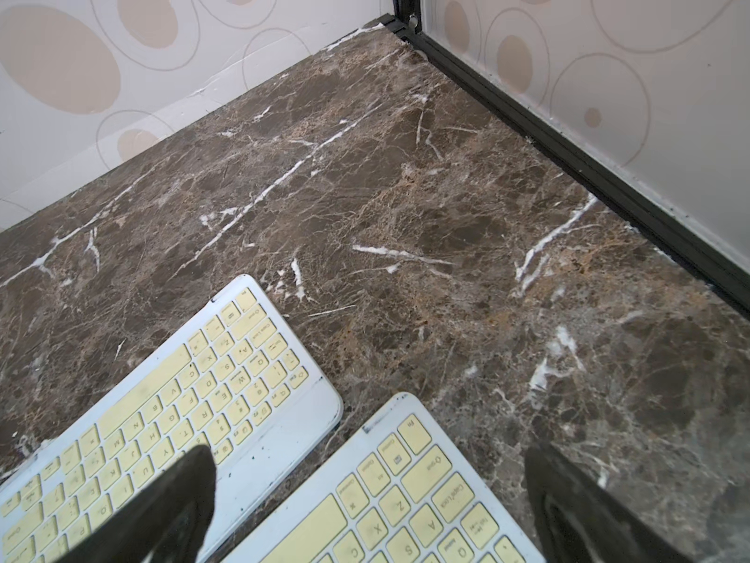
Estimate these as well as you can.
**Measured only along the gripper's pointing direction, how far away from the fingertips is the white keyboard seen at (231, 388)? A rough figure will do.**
112 millimeters

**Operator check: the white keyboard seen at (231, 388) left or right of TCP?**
Left

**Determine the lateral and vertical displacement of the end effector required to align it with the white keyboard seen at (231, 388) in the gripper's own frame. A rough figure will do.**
104 millimeters left / 84 millimeters down

